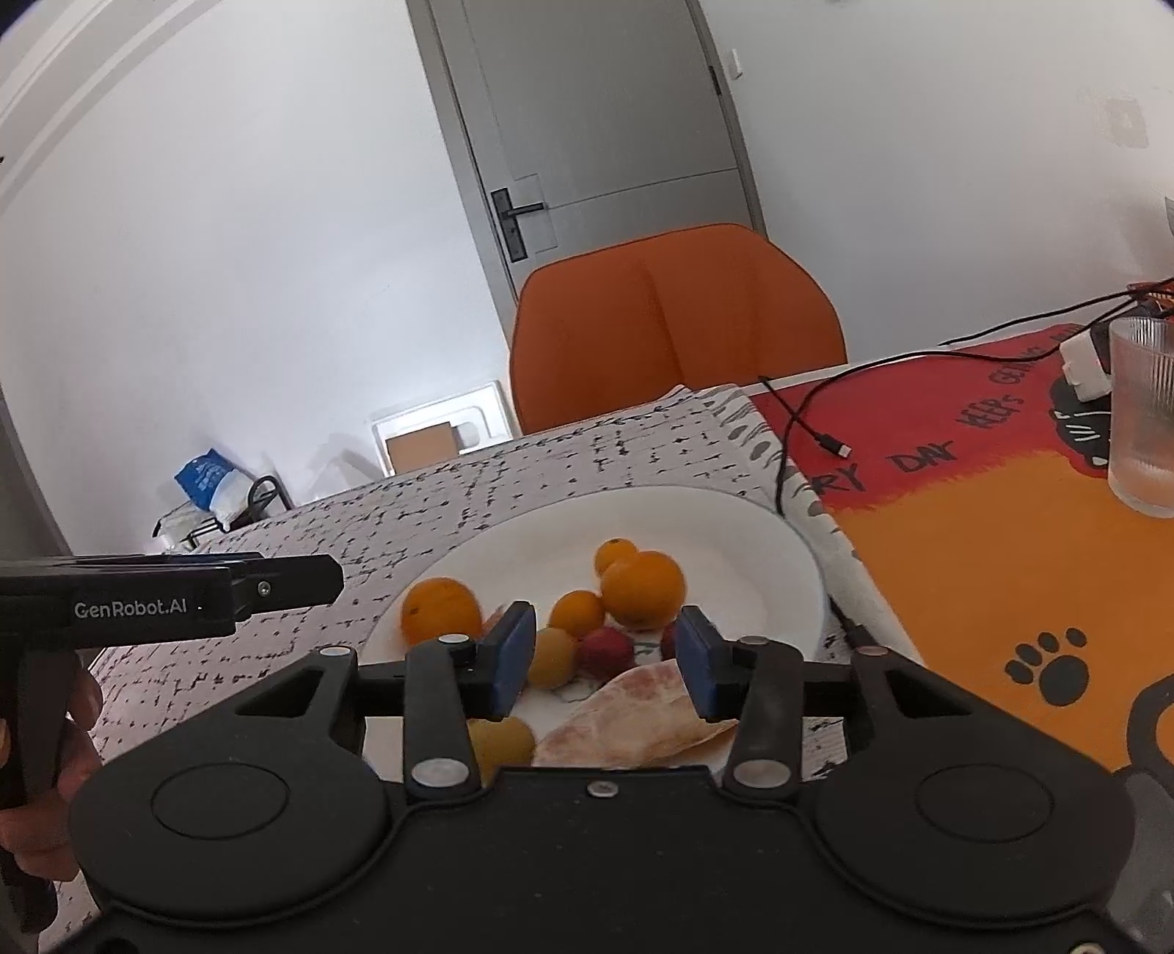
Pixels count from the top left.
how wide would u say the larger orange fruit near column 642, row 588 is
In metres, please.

0.038 m

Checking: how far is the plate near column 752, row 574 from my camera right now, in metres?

0.236 m

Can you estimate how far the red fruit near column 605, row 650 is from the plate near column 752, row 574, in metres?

0.073 m

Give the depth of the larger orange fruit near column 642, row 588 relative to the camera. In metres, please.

0.235 m

